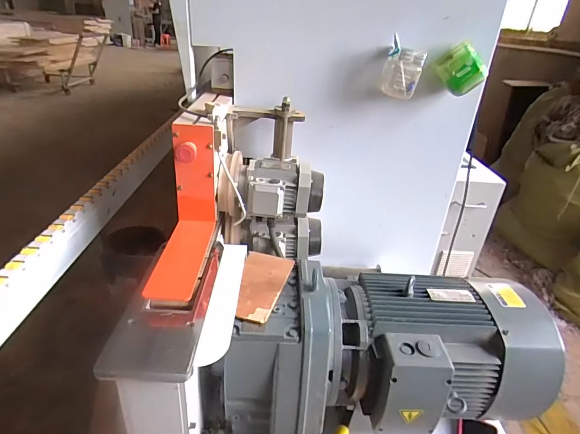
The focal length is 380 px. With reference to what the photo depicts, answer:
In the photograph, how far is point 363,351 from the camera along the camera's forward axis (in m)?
0.664

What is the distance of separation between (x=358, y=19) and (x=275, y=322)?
2.414ft

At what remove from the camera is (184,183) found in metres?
0.783

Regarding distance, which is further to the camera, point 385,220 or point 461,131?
point 385,220

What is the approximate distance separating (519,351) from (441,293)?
182mm

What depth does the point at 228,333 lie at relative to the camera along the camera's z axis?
610 millimetres

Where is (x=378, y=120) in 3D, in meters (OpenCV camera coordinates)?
(0.274, -0.300, 1.175)

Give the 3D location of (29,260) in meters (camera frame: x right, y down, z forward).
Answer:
(-0.529, 0.088, 0.756)

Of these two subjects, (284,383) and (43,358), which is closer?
(284,383)

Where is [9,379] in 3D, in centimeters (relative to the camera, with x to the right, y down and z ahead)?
(-113.8, 66.1, 150.8)

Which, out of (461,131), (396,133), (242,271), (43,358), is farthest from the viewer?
(43,358)

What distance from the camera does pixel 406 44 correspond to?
0.920m

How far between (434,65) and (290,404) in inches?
32.42

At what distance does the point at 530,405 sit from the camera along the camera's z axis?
28.82 inches

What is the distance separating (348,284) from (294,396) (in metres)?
0.242

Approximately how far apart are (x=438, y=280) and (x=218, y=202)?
505mm

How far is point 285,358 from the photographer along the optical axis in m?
0.629

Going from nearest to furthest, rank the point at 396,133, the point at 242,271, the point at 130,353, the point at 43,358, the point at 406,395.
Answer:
the point at 130,353, the point at 406,395, the point at 242,271, the point at 396,133, the point at 43,358

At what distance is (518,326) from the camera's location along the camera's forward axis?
0.729 meters

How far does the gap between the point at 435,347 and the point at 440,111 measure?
0.654 metres

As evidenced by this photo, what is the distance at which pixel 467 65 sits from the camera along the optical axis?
85.8 centimetres

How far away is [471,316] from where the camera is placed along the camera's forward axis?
69.9cm

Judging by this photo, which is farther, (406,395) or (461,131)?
(461,131)
